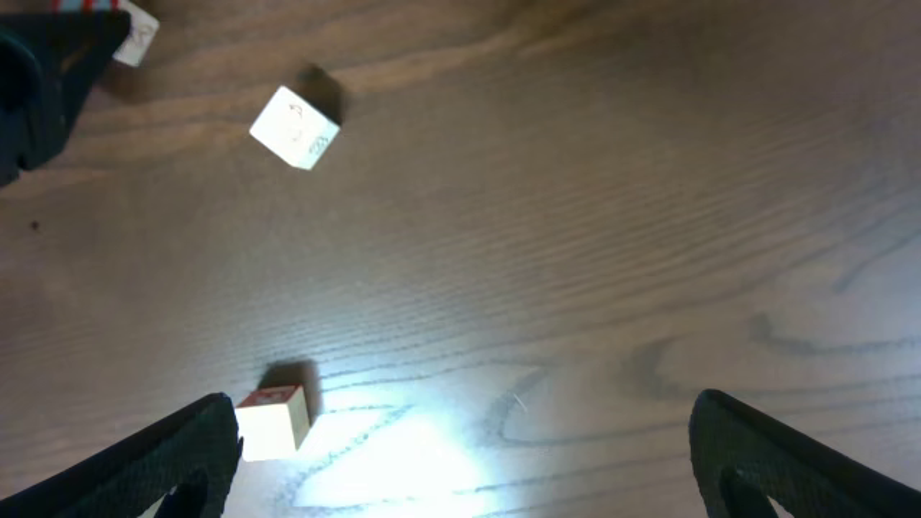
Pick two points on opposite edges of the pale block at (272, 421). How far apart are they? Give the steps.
Real size ≈ 3.9 cm
Edges: (269, 388), (277, 458)
Size in pixels = √((277 - 269)² + (458 - 388)²) = 70 px
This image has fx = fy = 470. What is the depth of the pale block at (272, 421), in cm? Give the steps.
Depth = focal length · real size / size in pixels = 470 · 3.9 / 70 = 26.2 cm
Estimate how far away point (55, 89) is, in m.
0.182
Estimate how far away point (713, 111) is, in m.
0.266
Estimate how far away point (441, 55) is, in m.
0.264
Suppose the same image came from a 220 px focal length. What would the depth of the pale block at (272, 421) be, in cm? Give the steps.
Depth = focal length · real size / size in pixels = 220 · 3.9 / 70 = 12.3 cm
